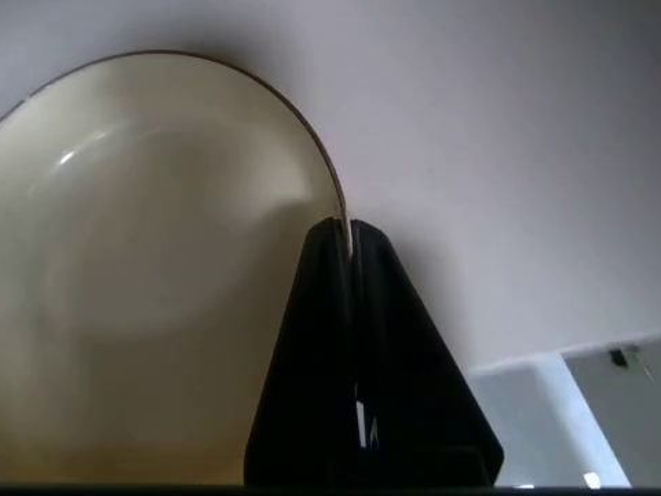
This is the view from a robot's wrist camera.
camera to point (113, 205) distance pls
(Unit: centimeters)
That's 17.4 cm.

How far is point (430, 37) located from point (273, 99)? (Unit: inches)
3.0 in

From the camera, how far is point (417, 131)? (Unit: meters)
Maybe 0.177 m.

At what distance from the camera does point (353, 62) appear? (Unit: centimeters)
Estimated at 18.7 cm.

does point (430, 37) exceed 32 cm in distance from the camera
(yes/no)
no

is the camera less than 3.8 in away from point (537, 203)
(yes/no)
no

